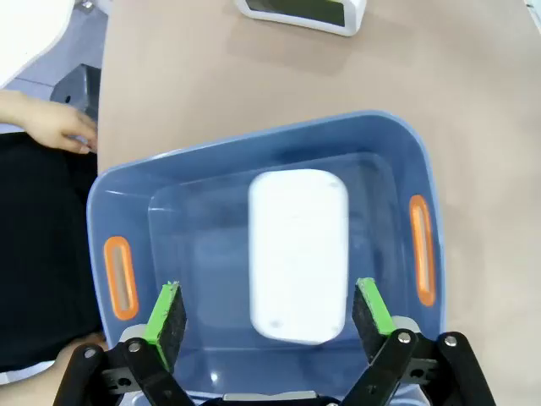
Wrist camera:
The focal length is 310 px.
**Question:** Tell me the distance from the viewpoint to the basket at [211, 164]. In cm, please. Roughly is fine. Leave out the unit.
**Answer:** 26

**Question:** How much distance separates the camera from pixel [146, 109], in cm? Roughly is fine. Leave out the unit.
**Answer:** 34

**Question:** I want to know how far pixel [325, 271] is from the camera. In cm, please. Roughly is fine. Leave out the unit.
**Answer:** 22

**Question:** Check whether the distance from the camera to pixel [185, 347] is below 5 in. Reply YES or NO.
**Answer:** NO

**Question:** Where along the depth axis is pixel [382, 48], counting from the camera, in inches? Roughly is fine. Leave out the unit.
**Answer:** 11

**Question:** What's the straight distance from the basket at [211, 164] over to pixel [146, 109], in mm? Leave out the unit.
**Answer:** 150

